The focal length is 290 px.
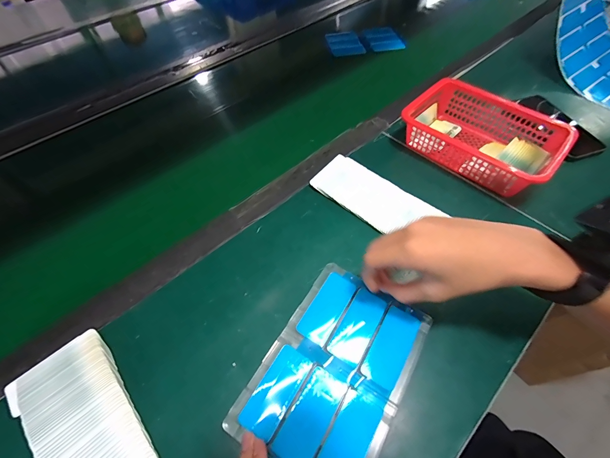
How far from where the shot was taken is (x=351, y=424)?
0.276 m

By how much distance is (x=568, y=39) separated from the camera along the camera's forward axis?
66.5 centimetres

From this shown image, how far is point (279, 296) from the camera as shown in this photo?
14.30 inches

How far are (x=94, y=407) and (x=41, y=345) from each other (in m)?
0.124

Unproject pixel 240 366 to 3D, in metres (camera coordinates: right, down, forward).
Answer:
(-0.072, 0.152, 0.324)

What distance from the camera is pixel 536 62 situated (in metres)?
0.632

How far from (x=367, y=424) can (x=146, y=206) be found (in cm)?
56.3

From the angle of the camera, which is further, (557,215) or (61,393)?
(557,215)

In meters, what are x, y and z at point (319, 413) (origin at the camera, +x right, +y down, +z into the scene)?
(0.014, 0.176, 0.279)

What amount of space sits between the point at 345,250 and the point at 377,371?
0.495 feet

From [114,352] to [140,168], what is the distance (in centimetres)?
42.0

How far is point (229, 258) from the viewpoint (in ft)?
1.296

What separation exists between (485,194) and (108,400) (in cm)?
54.5

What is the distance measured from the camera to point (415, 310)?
329 mm

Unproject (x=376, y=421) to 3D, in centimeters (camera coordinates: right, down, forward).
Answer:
(6.7, 18.1, 27.6)

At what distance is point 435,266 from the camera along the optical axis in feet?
0.812

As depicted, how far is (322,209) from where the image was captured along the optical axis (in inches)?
17.15

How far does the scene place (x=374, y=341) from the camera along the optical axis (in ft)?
1.036

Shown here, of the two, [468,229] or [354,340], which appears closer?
[468,229]

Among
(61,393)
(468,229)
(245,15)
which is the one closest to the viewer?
(468,229)

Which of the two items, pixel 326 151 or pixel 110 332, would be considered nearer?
pixel 110 332

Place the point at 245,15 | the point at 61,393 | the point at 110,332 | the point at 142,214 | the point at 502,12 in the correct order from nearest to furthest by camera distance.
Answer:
the point at 61,393, the point at 110,332, the point at 142,214, the point at 502,12, the point at 245,15

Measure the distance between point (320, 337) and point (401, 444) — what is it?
12.2 centimetres
